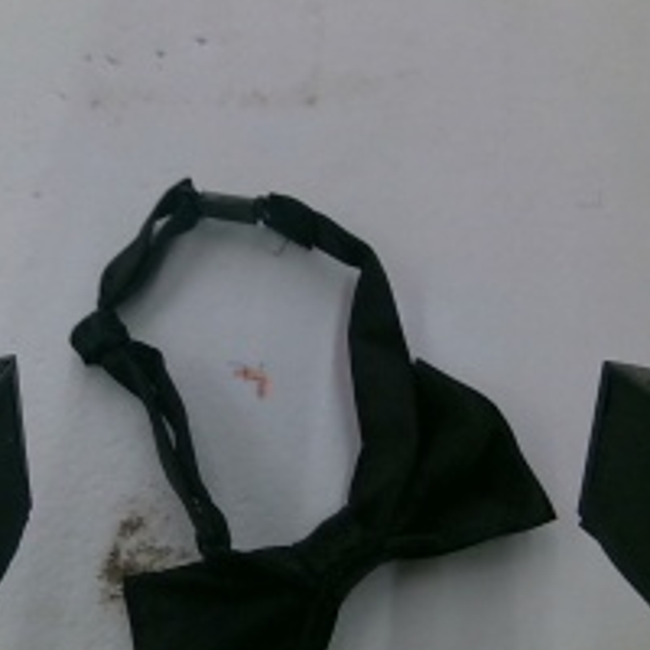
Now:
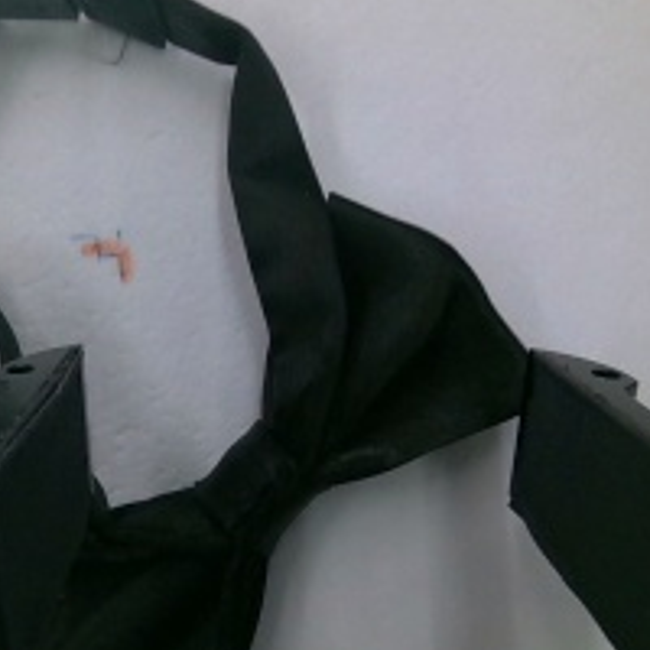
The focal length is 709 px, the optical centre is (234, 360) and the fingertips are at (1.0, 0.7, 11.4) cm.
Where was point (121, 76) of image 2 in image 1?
[279, 263]
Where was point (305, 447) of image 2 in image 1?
[379, 525]
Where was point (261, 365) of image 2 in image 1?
[352, 468]
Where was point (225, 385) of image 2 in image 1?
[323, 479]
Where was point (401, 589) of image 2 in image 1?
out of view
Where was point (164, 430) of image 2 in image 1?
[273, 505]
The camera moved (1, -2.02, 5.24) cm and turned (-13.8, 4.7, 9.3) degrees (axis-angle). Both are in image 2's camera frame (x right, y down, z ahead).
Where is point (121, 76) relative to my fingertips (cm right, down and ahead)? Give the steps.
Same point in image 1: (279, 263)
Lens distortion: small
With the camera's turn undone = (279, 263) rotated by (13.8, -4.7, -9.3) degrees = (190, 79)
Disparity in x = 190 - 121 = 69 px
Pixels from centre = 190 - 234 = -44 px
Depth = (focal length · move right - pixels from centre · move ahead) / disparity = (709 · 1 - (-44) · 5.24) / 69 = (709 - (-230.56)) / 69 = 939.56 / 69 = 13.6 cm
Right of the camera = (x - centre x) · depth / focal length = (121 - 234) · 13.6 / 709 = -2.2 cm
Down from the camera = (y - centre y) · depth / focal length = (76 - 360) · 13.6 / 709 = -5.4 cm
Offset = (right, down, depth) - fingertips = (-2.2, -5.4, 13.6) - (1.0, 0.7, 11.4) = (-3.2, -6.1, 2.2) cm
If I closed now, would that point be between the fingertips? no
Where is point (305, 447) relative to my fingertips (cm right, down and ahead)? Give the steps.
Same point in image 1: (379, 525)
Lens distortion: small
With the camera's turn undone = (379, 525) rotated by (13.8, -4.7, -9.3) degrees = (327, 331)
Disparity in y = 331 - 447 = -116 px
Pixels from centre = 331 - 360 = -29 px
Depth = (focal length · move down - pixels from centre · move ahead) / disparity = (709 · (-2.02) - (-29) · 5.24) / (-116) = (-1432.18 - (-151.96)) / (-116) = -1280.22 / (-116) = 11.0 cm
Right of the camera = (x - centre x) · depth / focal length = (305 - 234) · 11.0 / 709 = 1.1 cm
Down from the camera = (y - centre y) · depth / focal length = (447 - 360) · 11.0 / 709 = 1.3 cm
Offset = (right, down, depth) - fingertips = (1.1, 1.3, 11.0) - (1.0, 0.7, 11.4) = (0.1, 0.6, -0.4) cm
If I closed now, would that point be between the fingertips? yes
